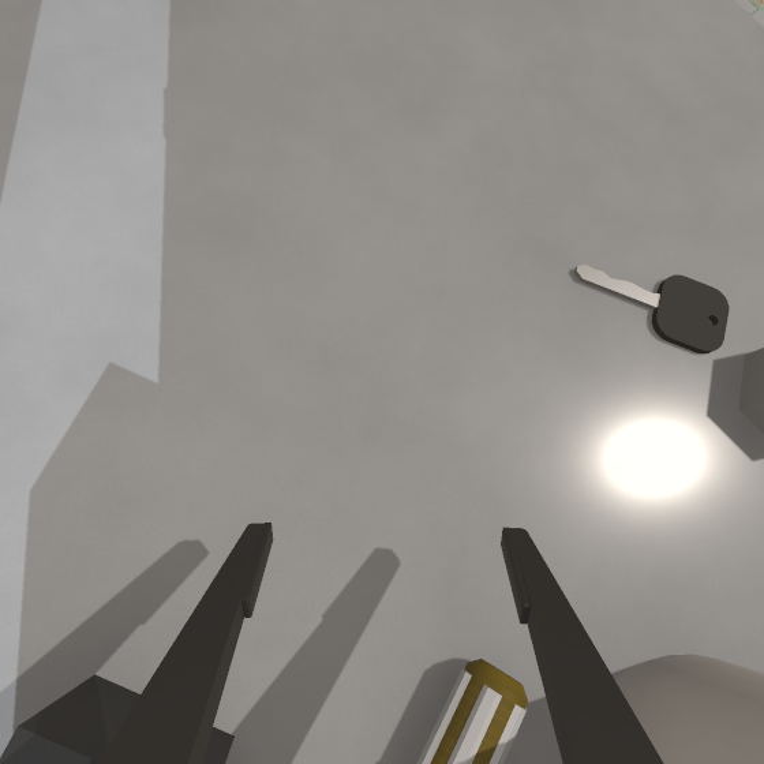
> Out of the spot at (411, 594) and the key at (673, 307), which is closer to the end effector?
The spot at (411, 594).
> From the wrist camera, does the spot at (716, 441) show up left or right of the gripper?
Right.
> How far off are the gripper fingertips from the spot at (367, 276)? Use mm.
95 mm.
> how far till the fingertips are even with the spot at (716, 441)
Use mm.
60 mm.
